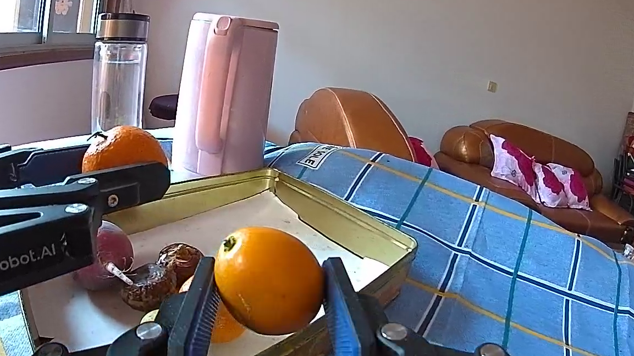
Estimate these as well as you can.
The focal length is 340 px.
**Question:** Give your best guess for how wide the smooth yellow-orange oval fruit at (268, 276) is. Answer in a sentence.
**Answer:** The smooth yellow-orange oval fruit at (268, 276) measures 0.034 metres across.

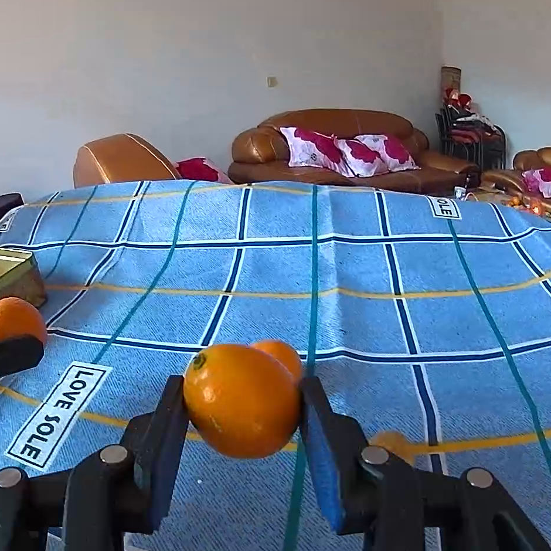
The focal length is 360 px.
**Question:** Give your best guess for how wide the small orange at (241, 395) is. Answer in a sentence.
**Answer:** The small orange at (241, 395) measures 0.034 metres across.

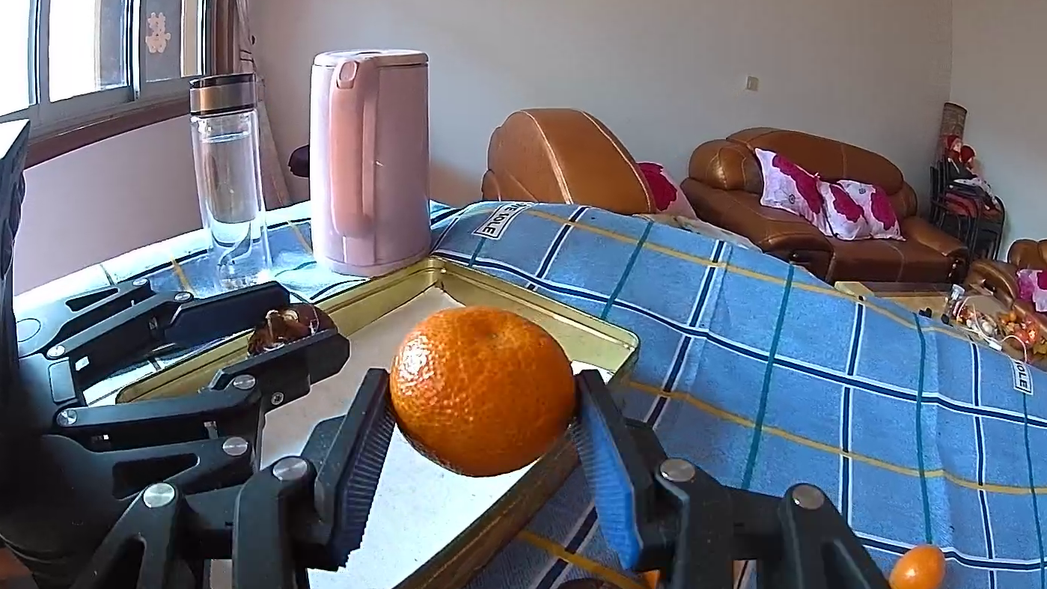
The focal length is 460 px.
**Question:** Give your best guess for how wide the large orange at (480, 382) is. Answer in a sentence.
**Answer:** The large orange at (480, 382) measures 0.044 metres across.

